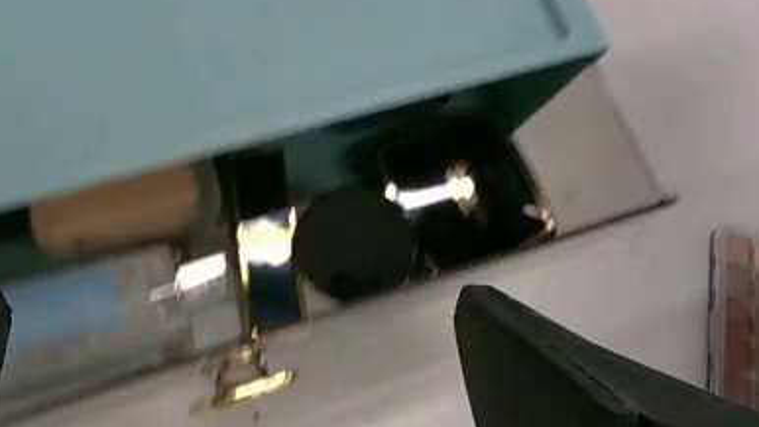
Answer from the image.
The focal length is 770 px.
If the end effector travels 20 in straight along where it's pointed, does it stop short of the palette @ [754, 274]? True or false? false
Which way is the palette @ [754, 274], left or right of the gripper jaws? right
